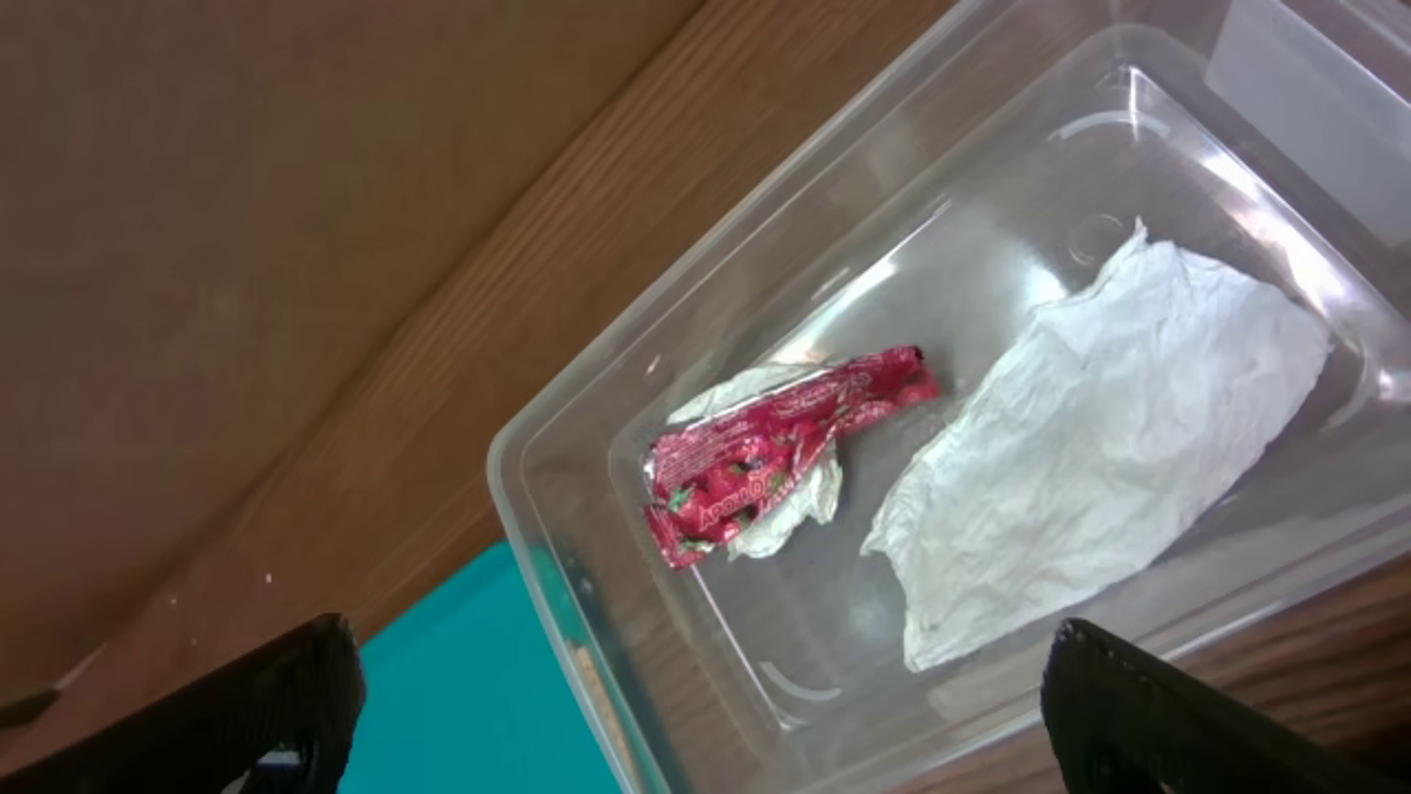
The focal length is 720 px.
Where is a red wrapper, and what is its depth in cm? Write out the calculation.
Pixel: (728, 464)
Edge pixels: (649, 517), (914, 347)
Apparent span = √((914 - 649)² + (517 - 347)²) = 315 px
Physical span ≈ 13.5 cm
Distance from the camera = focal length × physical span / apparent span = 720 × 13.5 / 315 = 30.9 cm
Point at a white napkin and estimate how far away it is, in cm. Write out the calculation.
Pixel: (1143, 389)
Edge pixels: (906, 623), (1251, 279)
Apparent span = √((1251 - 906)² + (623 - 279)²) = 487 px
Physical span ≈ 17.8 cm
Distance from the camera = focal length × physical span / apparent span = 720 × 17.8 / 487 = 26.3 cm
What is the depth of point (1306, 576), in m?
0.237
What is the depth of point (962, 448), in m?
0.299
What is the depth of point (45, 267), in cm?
34.5
